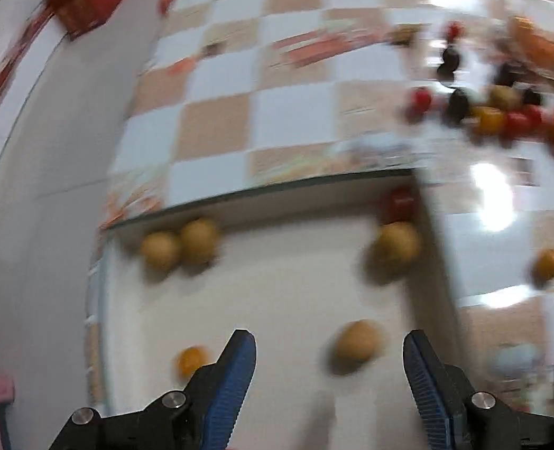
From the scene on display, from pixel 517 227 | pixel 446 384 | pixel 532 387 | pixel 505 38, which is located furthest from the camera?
pixel 505 38

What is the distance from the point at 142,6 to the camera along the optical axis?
1.54m

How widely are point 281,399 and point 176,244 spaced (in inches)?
4.66

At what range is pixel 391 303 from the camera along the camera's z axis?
182mm

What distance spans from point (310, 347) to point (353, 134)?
15.4 cm

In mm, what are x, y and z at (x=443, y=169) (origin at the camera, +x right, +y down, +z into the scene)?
(118, -42, 211)

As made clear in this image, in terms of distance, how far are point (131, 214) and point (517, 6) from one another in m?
0.44

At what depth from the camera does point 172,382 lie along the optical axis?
0.19 metres

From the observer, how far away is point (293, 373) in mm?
177

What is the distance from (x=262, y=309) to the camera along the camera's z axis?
196 millimetres

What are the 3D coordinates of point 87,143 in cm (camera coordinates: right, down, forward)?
(-76.6, -33.1, 112.2)

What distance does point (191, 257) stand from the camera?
202 millimetres

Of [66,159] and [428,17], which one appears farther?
[66,159]

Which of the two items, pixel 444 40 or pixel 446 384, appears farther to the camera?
pixel 444 40

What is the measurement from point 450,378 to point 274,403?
0.411ft

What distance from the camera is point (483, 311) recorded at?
6.69 inches

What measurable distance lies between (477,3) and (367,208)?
1.081ft

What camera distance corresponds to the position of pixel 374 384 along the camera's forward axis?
0.17 metres

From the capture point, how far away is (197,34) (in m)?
0.32

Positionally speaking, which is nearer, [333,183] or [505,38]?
[333,183]

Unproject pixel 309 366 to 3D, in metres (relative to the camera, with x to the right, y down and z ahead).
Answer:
(0.017, 0.082, 0.177)

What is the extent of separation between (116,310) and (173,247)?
6.2 cm

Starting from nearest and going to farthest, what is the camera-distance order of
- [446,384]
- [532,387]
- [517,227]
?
[446,384]
[532,387]
[517,227]
